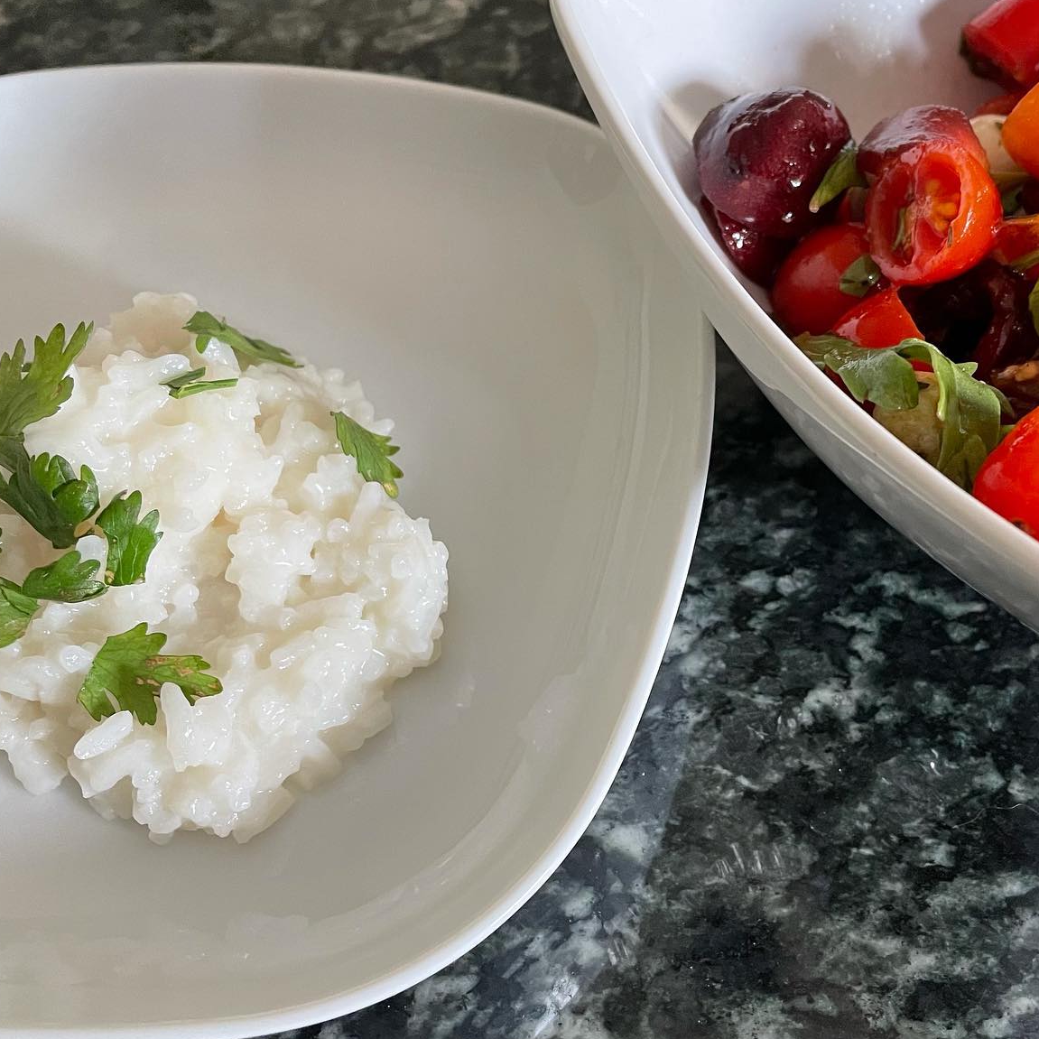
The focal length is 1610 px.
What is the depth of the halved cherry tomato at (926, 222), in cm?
27.4
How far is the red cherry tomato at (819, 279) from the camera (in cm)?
28.9
